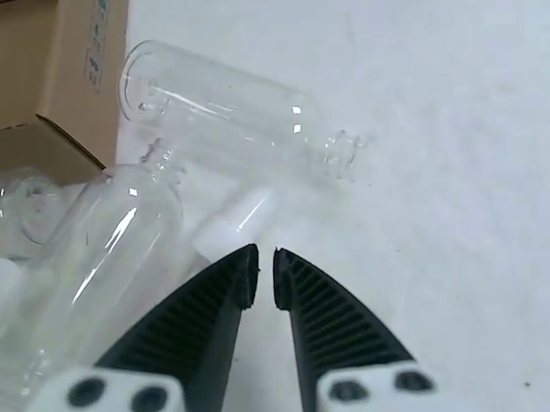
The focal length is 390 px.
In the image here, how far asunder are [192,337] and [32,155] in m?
0.134

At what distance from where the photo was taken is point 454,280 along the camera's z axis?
0.535 feet

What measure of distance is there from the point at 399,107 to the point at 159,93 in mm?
128

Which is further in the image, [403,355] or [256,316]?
[256,316]

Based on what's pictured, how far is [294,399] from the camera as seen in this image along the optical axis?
156 mm

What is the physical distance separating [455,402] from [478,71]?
0.588 ft

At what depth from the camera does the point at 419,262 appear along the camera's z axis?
0.551 feet

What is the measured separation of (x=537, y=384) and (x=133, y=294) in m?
0.169

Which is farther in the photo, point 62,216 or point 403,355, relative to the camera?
point 62,216

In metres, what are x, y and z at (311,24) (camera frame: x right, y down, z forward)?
(0.021, -0.106, 0.229)

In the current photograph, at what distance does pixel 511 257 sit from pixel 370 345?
0.107 m

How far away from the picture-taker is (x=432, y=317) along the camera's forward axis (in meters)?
0.159

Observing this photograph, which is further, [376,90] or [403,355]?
[376,90]

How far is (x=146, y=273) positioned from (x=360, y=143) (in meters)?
0.120

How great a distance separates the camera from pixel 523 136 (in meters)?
0.182

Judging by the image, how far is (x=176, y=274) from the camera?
183 mm

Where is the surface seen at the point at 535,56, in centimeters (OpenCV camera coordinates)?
(13.2, -7.6, 19.7)

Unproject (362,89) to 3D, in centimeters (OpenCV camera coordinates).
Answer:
(4.6, -6.1, 20.6)

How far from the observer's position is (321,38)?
0.734ft

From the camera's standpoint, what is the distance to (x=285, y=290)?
12.1 cm

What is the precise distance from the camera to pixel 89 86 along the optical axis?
0.614 ft
